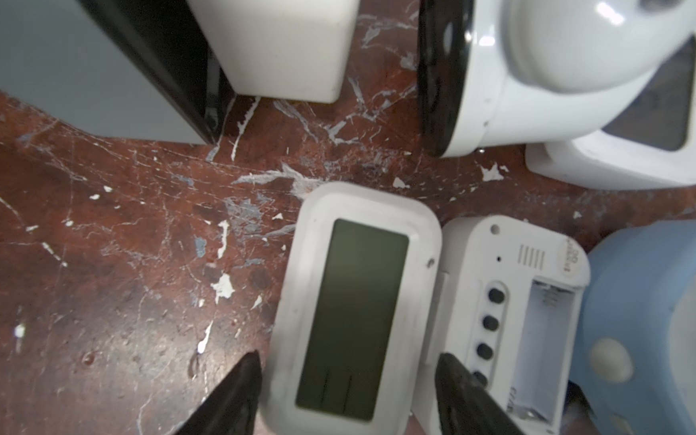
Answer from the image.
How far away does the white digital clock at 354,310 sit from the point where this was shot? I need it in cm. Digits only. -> 9.8
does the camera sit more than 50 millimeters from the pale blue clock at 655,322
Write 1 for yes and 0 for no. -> 1
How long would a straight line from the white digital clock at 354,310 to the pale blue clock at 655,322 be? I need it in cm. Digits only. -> 10.4
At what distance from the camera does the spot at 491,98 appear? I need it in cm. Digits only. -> 7.2
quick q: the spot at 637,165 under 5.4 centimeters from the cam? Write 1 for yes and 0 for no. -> 0
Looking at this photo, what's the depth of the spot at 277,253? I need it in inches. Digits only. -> 5.0
